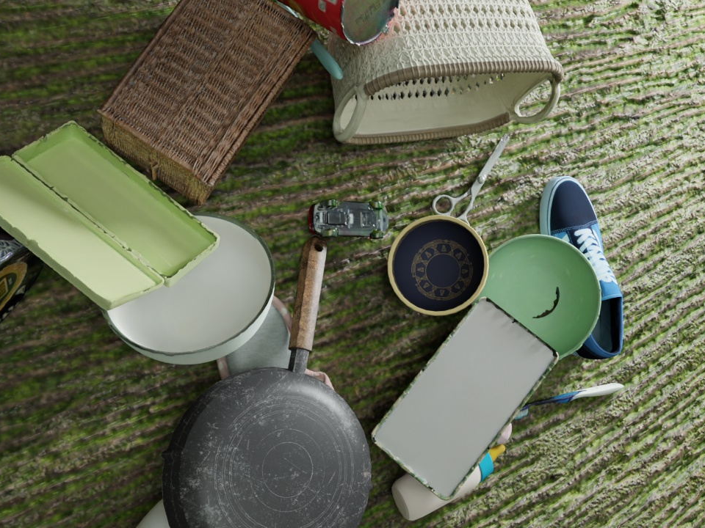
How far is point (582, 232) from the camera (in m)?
0.814
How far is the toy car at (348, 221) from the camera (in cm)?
74.5
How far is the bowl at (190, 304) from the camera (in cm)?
63.9
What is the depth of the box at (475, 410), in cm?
74.3
